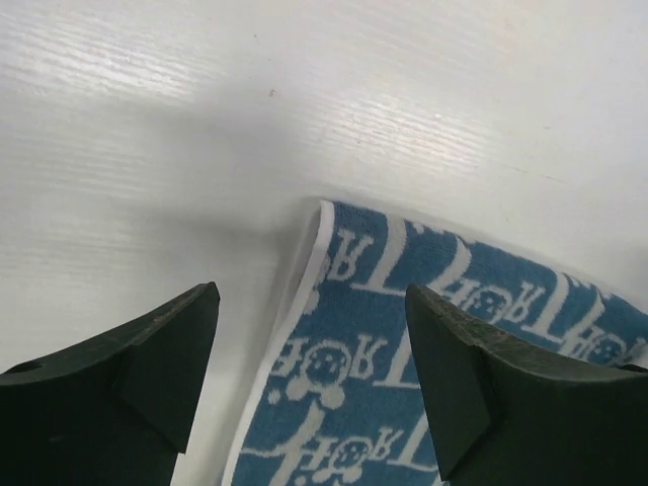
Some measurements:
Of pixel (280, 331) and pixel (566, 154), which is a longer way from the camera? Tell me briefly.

Pixel (566, 154) is further.

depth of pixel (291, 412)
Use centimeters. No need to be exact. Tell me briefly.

Looks like 21 cm.

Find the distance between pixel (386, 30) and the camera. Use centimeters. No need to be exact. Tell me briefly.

17 cm from the camera.

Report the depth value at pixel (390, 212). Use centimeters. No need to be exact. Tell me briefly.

Looks like 20 cm.

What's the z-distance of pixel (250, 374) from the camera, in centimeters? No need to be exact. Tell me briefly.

Approximately 20 cm.

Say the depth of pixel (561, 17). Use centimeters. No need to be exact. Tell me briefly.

I'd estimate 19 cm.

